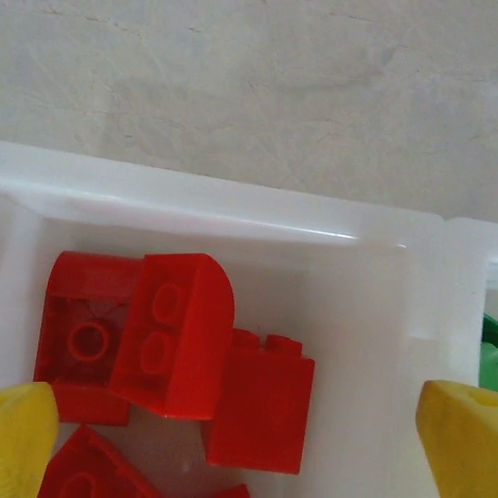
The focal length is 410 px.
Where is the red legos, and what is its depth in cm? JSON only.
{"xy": [171, 332], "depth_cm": 12.3}
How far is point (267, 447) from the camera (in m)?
0.135
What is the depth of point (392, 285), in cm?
11.1
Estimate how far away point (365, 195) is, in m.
0.185
